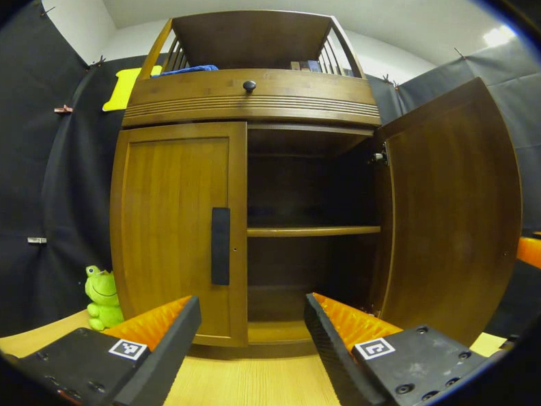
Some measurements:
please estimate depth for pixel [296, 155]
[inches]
~27.6 inches
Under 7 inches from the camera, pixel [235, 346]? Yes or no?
no
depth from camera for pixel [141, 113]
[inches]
~14.8 inches
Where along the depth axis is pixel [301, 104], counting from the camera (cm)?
~40.3 centimeters
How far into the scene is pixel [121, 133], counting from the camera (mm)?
~365 millimeters
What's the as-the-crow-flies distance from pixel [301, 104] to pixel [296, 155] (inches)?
~12.0 inches
